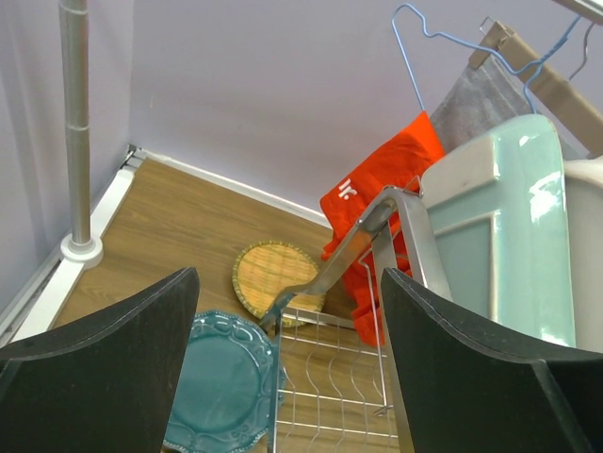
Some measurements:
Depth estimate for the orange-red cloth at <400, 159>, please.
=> Approximately 52.4cm.
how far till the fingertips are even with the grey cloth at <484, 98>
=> Looks like 35.1cm.
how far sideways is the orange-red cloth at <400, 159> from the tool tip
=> My estimate is 14.4cm right.
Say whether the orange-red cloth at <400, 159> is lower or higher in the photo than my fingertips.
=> In the photo, the orange-red cloth at <400, 159> appears higher than the fingertips.
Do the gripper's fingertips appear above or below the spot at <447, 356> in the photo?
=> The gripper's fingertips appear above the spot at <447, 356> in the photo.
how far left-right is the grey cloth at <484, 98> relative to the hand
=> About 23.9cm right, I think.
